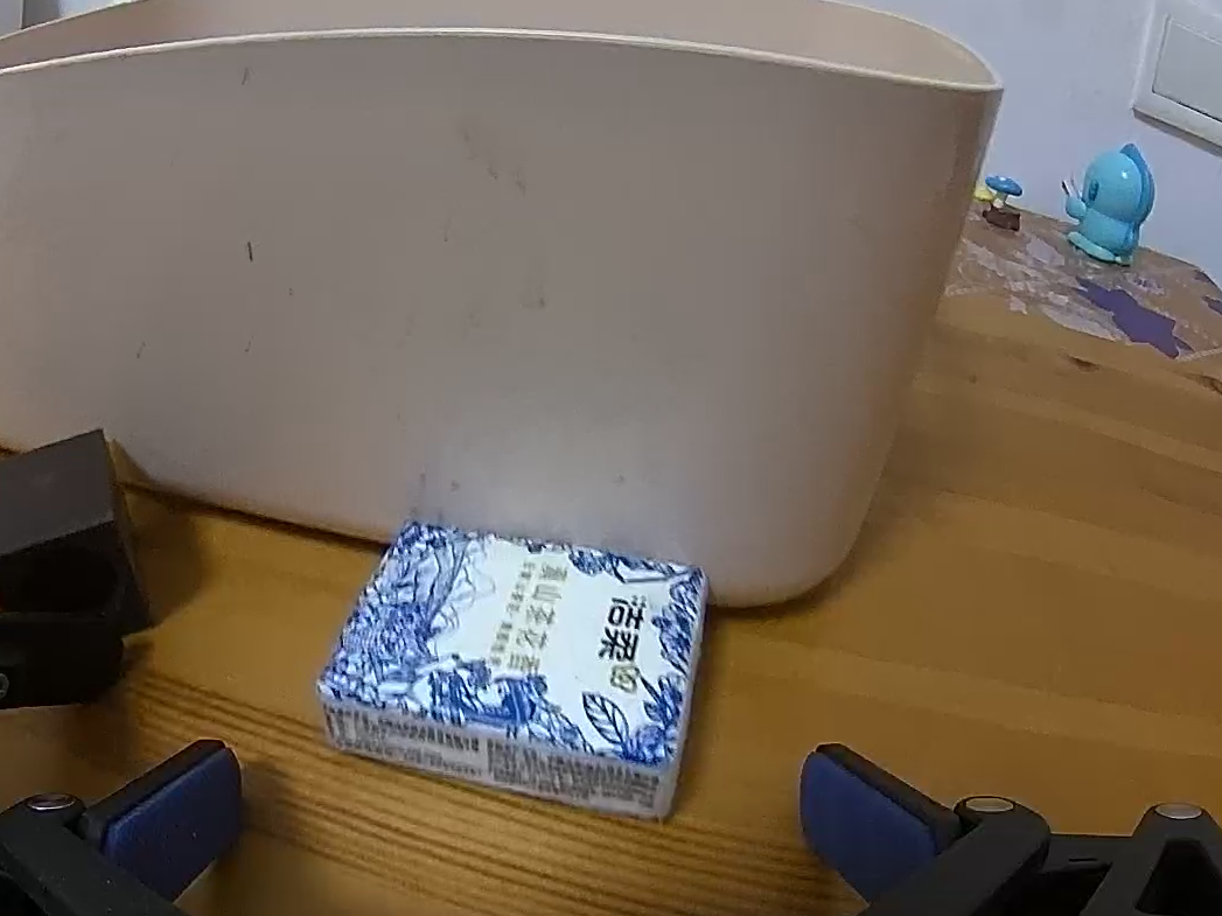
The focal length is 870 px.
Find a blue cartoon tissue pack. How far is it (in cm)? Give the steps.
Location: (526, 668)
Opposite edges: (341, 633), (688, 696)
Size in the image = sqrt((688 - 341)^2 + (696 - 633)^2) = 353 px
Actual size: about 6.3 cm
Depth = focal length * actual size / size in the image = 870 * 6.3 / 353 = 15.5 cm
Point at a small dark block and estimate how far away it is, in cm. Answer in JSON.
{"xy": [54, 515], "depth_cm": 16.4}
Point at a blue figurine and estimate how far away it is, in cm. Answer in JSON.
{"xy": [1110, 203], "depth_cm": 38.9}
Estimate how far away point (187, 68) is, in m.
0.119
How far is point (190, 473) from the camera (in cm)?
19.9
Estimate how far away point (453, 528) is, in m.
0.182
